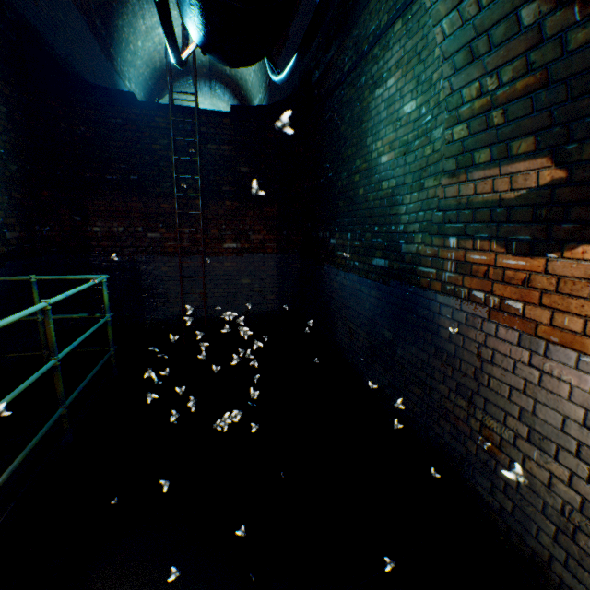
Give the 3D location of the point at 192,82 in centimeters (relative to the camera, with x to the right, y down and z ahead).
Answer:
(-509, -1053, 1462)

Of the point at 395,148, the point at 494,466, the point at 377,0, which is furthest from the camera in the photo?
the point at 377,0

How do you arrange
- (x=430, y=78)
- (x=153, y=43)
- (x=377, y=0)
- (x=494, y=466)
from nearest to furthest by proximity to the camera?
(x=494, y=466), (x=430, y=78), (x=377, y=0), (x=153, y=43)

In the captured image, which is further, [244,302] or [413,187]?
[244,302]

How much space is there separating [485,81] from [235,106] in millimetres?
5094

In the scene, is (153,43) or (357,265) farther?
(153,43)

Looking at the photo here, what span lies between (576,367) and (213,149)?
6.02 m

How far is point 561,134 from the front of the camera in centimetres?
143

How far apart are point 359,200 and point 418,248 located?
1402 mm

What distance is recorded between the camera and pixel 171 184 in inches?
221

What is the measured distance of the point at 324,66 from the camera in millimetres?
4801

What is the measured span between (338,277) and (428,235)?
6.89 ft

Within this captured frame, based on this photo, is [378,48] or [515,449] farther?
[378,48]

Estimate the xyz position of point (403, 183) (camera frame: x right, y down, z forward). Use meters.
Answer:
(1.07, -1.10, 2.91)

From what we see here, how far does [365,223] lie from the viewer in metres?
3.68

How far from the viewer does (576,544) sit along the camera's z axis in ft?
5.14

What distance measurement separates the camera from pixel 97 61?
741cm

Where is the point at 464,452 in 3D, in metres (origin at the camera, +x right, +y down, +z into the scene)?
(1.31, 1.21, 2.28)

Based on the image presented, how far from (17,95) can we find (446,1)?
5746mm

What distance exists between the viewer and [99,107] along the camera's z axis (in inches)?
200

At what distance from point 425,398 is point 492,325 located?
104 cm

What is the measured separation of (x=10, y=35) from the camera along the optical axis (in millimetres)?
4230

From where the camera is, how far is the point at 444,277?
237 cm
